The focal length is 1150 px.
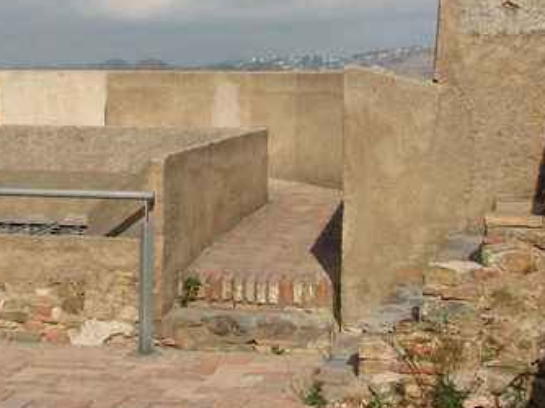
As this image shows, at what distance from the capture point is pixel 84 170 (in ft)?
31.3

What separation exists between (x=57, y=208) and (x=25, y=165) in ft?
1.73

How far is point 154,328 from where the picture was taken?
7.06 meters

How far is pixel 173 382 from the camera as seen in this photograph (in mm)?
6335

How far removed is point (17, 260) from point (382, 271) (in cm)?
226

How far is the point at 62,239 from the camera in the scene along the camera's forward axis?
7.06 meters

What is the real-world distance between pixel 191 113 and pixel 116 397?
644 cm

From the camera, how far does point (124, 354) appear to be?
6.90m

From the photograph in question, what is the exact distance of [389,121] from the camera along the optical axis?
698 cm

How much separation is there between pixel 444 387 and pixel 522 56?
218 cm

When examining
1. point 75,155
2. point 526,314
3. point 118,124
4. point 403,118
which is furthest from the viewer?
point 118,124

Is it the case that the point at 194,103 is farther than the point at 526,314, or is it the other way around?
the point at 194,103

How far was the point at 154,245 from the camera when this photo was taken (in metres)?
6.96

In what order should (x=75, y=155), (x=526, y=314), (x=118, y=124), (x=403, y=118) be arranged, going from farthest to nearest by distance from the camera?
(x=118, y=124)
(x=75, y=155)
(x=403, y=118)
(x=526, y=314)

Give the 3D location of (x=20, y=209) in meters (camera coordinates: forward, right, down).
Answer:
(9.52, -2.12, 0.05)

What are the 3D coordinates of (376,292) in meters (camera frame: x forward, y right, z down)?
(7.18, 0.62, 0.54)

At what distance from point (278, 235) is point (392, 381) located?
11.2 feet

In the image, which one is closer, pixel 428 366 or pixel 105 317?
pixel 428 366

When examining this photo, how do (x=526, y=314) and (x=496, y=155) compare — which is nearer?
(x=526, y=314)

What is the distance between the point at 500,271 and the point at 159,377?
194 cm

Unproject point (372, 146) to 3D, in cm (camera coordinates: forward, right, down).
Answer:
(700, 60, -35)

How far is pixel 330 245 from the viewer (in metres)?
8.75

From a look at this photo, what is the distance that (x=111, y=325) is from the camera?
707 centimetres
